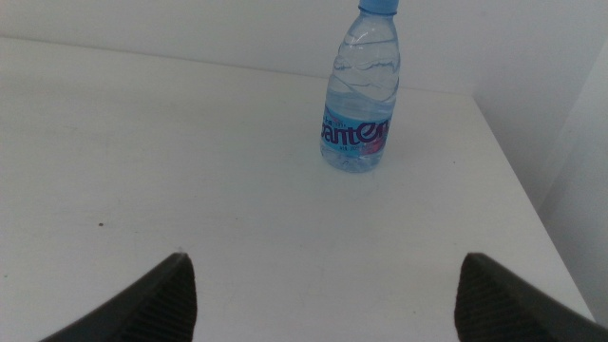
Hey, is the bottle at (364, 79) within 70 cm of your fingertips right now?
=> Yes.
